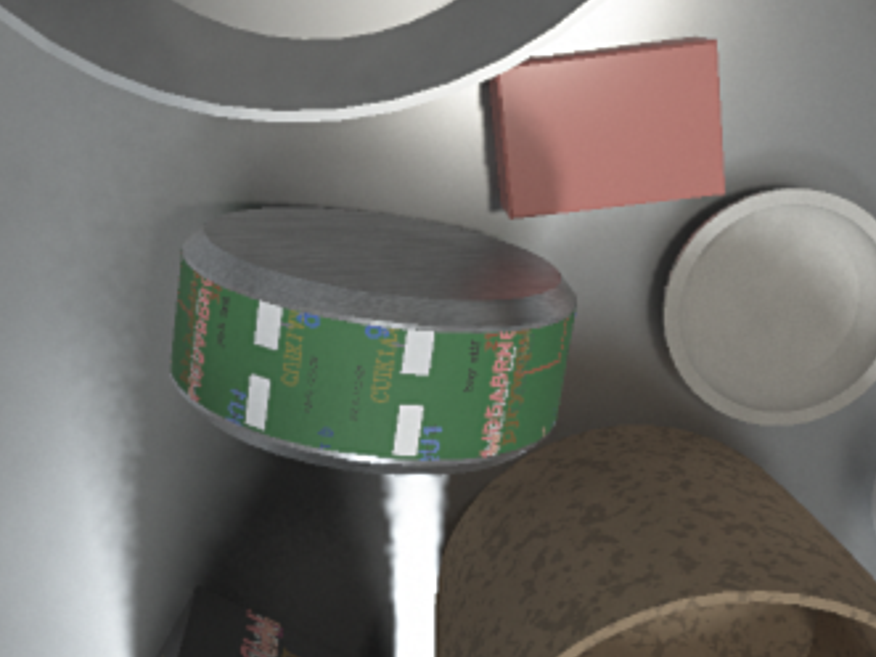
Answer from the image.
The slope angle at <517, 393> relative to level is 41 deg.
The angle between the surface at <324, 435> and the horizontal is 10 deg.
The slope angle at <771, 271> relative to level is 0 deg.
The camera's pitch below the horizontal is 73 deg.
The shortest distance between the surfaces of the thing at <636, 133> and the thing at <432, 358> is 5 mm.
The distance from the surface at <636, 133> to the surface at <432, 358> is 90 mm.
